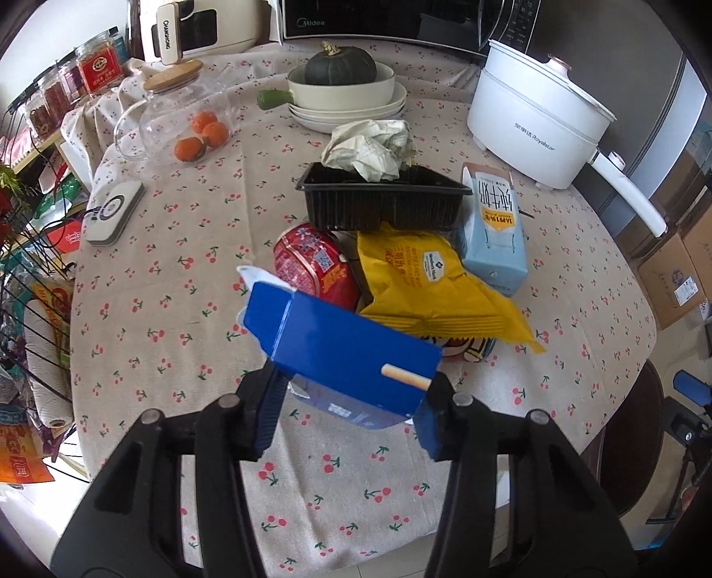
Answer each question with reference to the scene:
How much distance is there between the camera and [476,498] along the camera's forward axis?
1.60 inches

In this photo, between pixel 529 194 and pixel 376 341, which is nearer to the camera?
pixel 376 341

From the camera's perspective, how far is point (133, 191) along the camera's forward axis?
0.26 metres

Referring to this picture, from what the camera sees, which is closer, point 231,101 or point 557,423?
point 557,423

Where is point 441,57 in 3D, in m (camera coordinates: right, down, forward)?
(0.183, -0.420, 0.364)

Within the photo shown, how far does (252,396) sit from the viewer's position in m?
0.08

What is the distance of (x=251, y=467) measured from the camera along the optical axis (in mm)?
149

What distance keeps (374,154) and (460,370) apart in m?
0.17

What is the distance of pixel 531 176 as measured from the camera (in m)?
0.31

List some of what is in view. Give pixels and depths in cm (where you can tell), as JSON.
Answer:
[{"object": "dark blue carton", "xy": [342, 351], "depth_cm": 8.1}, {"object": "squash", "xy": [340, 68], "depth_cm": 27.2}, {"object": "glass jar", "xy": [177, 116]}, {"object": "red packet", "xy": [309, 264], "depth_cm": 18.1}, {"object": "yellow snack bag", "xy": [426, 284], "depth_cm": 15.4}, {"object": "light blue milk carton", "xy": [491, 231], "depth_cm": 16.9}]

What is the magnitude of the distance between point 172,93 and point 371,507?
45.2cm

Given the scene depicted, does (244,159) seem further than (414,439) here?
Yes

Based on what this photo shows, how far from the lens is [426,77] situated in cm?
40.4

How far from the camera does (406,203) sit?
16.6 centimetres

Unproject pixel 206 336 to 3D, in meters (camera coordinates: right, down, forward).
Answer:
(-0.109, 0.045, 0.195)

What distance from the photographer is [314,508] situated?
137 millimetres

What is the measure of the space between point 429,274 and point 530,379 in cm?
13.2

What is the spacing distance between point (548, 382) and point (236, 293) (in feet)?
0.91
